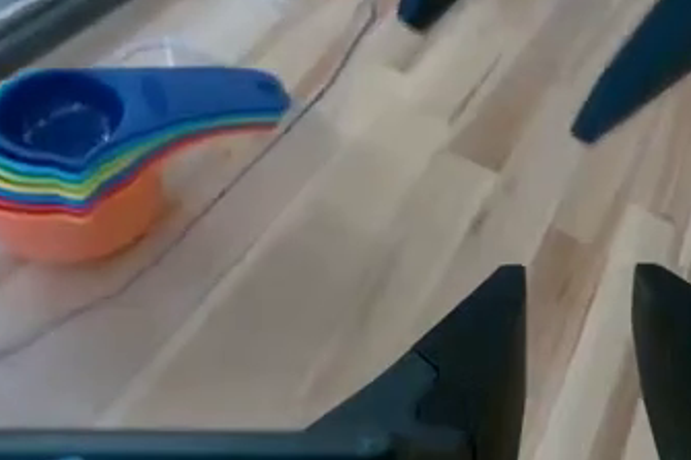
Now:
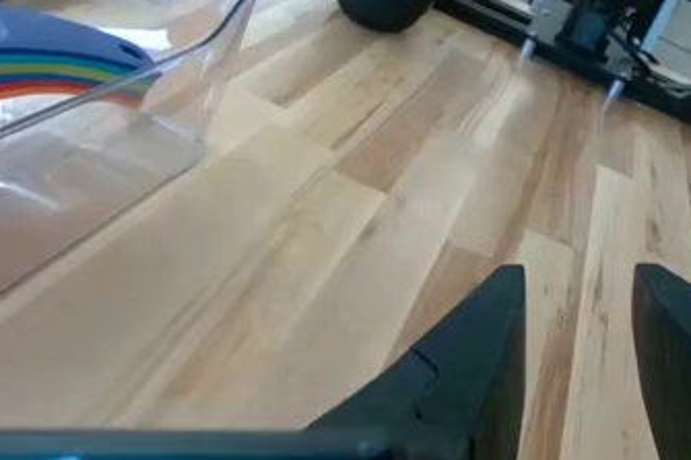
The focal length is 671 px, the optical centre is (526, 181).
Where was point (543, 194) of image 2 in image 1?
[653, 158]
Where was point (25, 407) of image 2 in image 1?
[216, 410]
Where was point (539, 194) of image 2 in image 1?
[649, 159]
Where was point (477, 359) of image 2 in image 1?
on the gripper
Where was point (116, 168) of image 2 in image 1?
[267, 168]
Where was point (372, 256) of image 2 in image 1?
[480, 250]
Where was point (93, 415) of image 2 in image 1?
[261, 417]
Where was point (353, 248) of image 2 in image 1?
[464, 241]
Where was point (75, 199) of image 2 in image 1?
[237, 206]
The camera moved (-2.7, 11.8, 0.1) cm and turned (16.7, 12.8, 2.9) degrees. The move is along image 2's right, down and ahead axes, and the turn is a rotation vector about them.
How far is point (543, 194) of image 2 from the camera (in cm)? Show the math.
Same point in image 1: (653, 158)
Lens distortion: small
With the camera's turn undone = (653, 158) rotated by (-16.7, -12.8, -2.9) degrees = (506, 354)
Parallax in y = 354 − 194 = 160 px
Pixels from centre = 354 − 181 = 173 px
Depth = (focal length × move down − pixels from centre × move ahead) ÷ parallax = (671 × 11.8 − 173 × 0.1) ÷ 160 = (7917.8 − 17.3) ÷ 160 = 7900.5 ÷ 160 = 49.4 cm
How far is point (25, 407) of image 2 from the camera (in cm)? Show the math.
Same point in image 1: (216, 410)
Lens distortion: small
With the camera's turn undone = (216, 410) rotated by (-16.7, -12.8, -2.9) degrees = (-53, 752)
Parallax in y = 752 − 407 = 345 px
Pixels from centre = 752 − 181 = 571 px
Depth = (focal length × move down − pixels from centre × move ahead) ÷ parallax = (671 × 11.8 − 571 × 0.1) ÷ 345 = (7917.8 − 57.1) ÷ 345 = 7860.7 ÷ 345 = 22.8 cm
